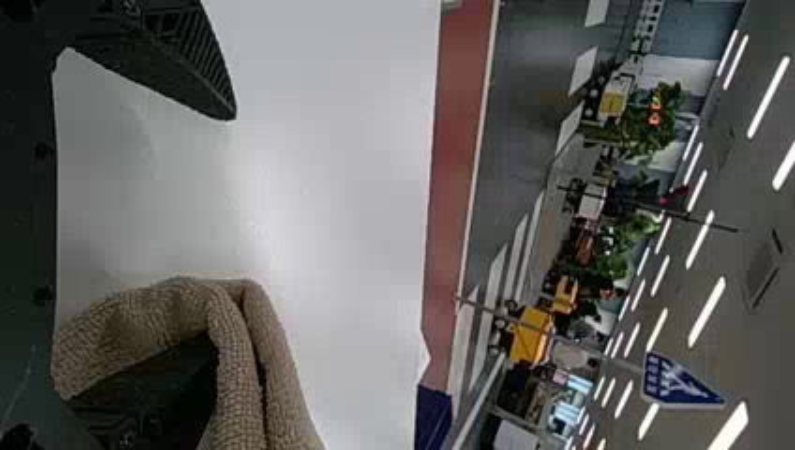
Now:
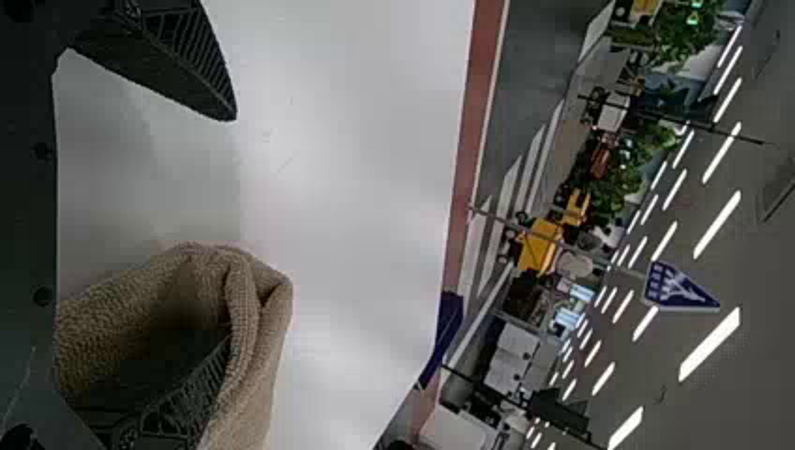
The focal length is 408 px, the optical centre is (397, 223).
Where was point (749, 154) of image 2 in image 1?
[726, 240]
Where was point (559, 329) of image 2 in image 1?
[559, 425]
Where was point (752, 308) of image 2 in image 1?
[757, 403]
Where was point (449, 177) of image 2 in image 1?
[416, 286]
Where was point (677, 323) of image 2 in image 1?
[682, 423]
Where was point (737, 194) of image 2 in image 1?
[722, 279]
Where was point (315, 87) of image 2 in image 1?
[245, 213]
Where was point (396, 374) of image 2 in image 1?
out of view
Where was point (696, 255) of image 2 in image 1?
[691, 344]
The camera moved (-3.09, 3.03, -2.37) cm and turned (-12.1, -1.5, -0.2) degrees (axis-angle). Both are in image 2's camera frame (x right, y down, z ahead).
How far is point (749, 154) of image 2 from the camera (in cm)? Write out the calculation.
Match in image 1: (726, 240)
Lens distortion: small
Without the rotation = (726, 240) rotated by (12.1, 1.5, 0.2) degrees = (749, 154)
Parallax in x = 749 - 749 = 0 px, too small to triangulate
Depth ~ 532.8 cm
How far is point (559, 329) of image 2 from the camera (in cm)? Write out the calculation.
Match in image 1: (559, 425)
Lens distortion: small
Without the rotation = (559, 425) rotated by (12.1, 1.5, 0.2) degrees = (558, 329)
Parallax in x = 558 - 559 = -1 px, too small to triangulate
Depth ~ 809.2 cm
